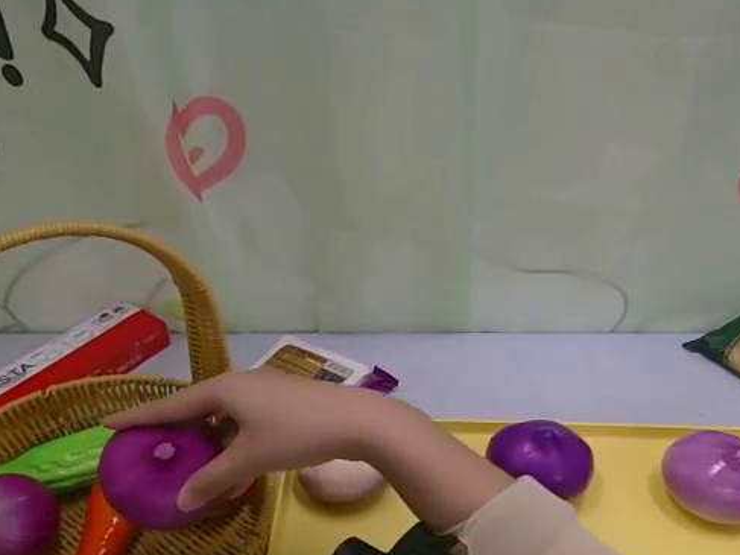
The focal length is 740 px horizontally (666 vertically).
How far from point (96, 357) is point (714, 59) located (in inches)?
23.12

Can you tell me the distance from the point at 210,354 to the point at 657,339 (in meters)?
0.455

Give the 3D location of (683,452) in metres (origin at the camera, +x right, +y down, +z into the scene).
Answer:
(0.235, 0.146, 0.546)

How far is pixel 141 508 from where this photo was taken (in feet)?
1.277

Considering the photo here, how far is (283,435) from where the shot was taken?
1.213ft

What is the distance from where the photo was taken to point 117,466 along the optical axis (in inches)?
15.51

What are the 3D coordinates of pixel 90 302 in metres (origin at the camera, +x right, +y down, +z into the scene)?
(-0.281, 0.029, 0.741)

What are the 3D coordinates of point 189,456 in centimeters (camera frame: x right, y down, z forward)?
(-10.0, 11.0, 39.6)

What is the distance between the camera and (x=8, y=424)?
0.558 m

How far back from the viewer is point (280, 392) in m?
0.374

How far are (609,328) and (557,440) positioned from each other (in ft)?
0.790

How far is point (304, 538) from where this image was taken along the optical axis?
1.735 ft

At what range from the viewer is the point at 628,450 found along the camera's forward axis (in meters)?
0.589

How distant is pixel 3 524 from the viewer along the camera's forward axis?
0.481 meters

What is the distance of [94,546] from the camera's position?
49.2 cm

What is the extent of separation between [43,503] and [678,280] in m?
0.594
